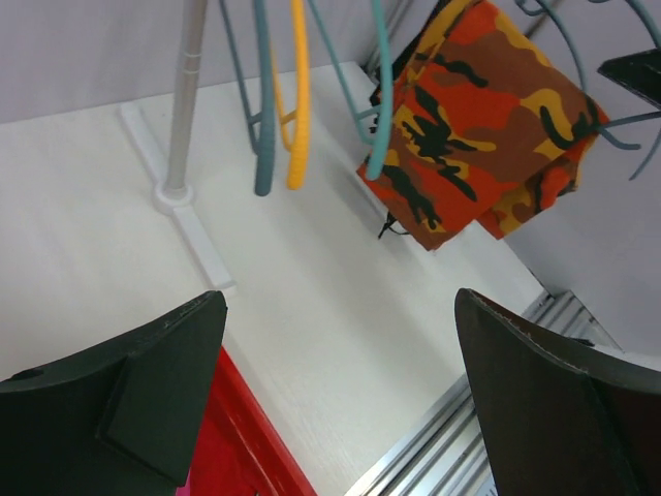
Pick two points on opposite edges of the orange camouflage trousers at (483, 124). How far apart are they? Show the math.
Actual size ≈ 30.6 cm
Edges: (394, 216), (547, 59)
Size in pixels = sqrt((547 - 394)^2 + (216 - 59)^2) = 219 px
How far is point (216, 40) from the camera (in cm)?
69.9
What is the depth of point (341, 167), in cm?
80.6
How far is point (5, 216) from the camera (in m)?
0.526
